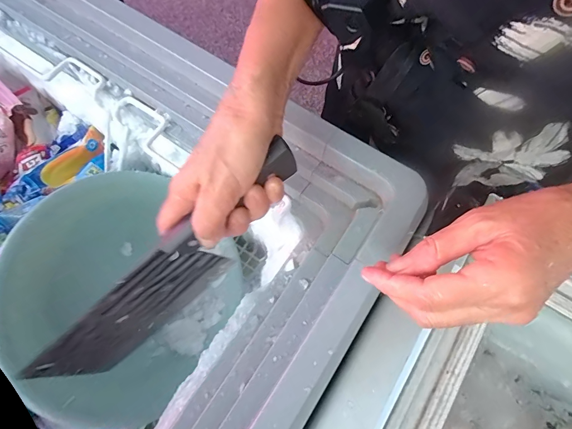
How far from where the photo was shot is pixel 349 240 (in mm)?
308

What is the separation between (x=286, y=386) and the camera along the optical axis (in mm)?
238

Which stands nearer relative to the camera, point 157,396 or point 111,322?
point 111,322

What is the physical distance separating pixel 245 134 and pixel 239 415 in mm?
207

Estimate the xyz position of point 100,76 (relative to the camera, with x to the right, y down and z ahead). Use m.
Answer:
(-0.219, -0.163, 0.400)

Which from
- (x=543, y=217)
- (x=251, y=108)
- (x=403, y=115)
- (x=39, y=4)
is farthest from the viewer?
(x=39, y=4)

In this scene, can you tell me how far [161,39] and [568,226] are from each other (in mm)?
383

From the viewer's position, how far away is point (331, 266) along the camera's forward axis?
0.298 meters

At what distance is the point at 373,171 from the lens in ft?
0.991

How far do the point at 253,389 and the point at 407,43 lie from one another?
0.317m

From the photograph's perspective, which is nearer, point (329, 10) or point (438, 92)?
point (329, 10)

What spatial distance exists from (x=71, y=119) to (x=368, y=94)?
442mm

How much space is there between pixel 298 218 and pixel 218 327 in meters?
0.249

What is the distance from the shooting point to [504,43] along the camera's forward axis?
174 mm

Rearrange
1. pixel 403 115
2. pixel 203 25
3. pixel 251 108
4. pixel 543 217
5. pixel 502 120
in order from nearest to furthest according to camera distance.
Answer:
pixel 543 217
pixel 251 108
pixel 502 120
pixel 403 115
pixel 203 25

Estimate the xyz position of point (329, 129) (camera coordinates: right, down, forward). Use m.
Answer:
(0.040, -0.078, 0.312)

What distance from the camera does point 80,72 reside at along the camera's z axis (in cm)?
40.9

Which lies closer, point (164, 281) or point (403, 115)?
point (164, 281)

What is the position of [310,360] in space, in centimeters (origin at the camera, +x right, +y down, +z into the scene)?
(1.7, 10.5, 24.4)

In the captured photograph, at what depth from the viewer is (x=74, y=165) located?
49.0 centimetres

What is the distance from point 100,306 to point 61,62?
0.315 metres

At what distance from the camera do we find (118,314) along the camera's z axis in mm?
296

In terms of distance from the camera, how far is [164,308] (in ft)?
1.063
